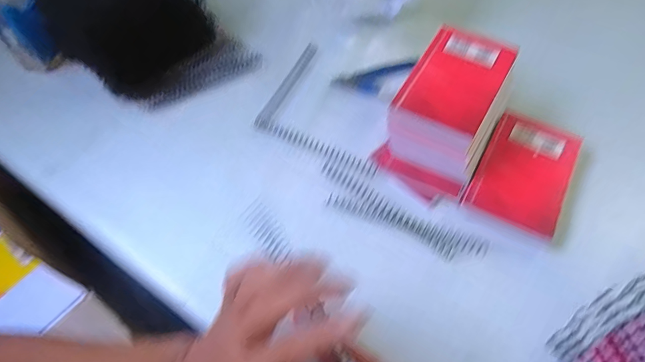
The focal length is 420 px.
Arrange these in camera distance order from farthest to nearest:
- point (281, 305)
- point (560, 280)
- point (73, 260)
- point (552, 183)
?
point (73, 260), point (552, 183), point (560, 280), point (281, 305)

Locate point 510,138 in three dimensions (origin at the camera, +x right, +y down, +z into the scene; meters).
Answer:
(0.190, -0.043, 0.420)

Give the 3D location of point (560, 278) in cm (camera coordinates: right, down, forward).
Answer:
(19.7, 8.1, 34.5)

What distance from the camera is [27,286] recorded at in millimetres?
518

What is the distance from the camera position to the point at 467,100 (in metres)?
0.406

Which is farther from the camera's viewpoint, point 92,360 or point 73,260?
point 73,260

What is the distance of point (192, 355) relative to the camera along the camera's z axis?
28.4 centimetres

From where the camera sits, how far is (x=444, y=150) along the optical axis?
40.6 cm

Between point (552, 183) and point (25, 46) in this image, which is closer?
point (552, 183)

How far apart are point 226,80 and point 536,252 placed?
0.392 m

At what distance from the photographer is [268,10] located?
558 mm

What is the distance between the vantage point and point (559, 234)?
368 mm

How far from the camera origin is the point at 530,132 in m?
0.424

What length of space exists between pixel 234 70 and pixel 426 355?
0.389 meters

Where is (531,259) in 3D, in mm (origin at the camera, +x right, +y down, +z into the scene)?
(180, 68, 358)

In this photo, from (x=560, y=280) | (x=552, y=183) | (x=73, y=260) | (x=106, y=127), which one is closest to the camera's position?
(x=560, y=280)

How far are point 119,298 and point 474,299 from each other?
60.9cm

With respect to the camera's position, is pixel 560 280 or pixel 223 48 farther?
pixel 223 48

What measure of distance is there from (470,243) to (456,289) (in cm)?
4.4

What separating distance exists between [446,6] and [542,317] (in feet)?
2.044

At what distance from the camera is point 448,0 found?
76.9 centimetres

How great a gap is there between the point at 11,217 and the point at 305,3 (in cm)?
52.8

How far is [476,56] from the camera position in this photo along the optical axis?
411 millimetres
